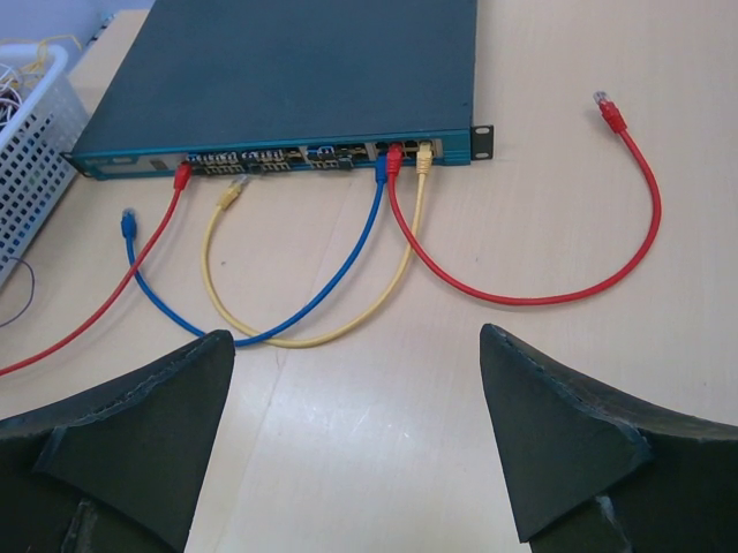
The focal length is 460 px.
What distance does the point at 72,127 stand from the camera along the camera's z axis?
0.51 metres

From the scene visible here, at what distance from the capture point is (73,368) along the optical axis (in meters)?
0.42

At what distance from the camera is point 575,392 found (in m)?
0.09

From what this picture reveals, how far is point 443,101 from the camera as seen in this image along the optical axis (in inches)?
16.63

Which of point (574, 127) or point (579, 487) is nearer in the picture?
point (579, 487)

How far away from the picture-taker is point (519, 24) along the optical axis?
20.28 inches

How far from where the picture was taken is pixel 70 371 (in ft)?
1.37

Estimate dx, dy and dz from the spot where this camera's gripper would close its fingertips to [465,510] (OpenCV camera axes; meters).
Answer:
(0.068, 0.135, 0.152)

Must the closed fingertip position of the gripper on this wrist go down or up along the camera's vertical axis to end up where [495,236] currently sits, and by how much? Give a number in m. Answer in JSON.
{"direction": "up", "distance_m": 0.057}

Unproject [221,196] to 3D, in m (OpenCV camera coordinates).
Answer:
(-0.154, -0.086, 0.468)

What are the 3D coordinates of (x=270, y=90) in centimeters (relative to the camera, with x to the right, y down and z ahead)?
(-10.7, -20.0, 47.9)

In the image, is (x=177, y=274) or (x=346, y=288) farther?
(x=177, y=274)

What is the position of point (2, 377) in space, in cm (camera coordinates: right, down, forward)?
(-35.1, 9.3, 42.9)

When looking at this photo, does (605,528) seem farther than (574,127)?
No

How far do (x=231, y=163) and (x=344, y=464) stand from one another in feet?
1.03

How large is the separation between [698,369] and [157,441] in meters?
0.35

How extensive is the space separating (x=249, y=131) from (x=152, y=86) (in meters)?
0.17

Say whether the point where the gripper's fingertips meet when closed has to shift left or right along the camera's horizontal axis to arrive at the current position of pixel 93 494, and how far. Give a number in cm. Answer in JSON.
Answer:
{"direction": "left", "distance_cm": 4.1}

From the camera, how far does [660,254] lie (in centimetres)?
35.7

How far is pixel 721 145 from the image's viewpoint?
39.1 centimetres

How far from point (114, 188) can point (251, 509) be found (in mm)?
395

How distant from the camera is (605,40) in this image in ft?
1.56

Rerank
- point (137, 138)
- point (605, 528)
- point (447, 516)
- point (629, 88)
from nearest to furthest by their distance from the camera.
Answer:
point (605, 528) < point (447, 516) < point (629, 88) < point (137, 138)

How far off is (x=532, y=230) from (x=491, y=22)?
293 millimetres

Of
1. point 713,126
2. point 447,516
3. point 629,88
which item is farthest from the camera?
point 629,88

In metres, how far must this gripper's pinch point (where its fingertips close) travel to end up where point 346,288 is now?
0.25

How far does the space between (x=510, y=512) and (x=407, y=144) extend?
1.023 feet
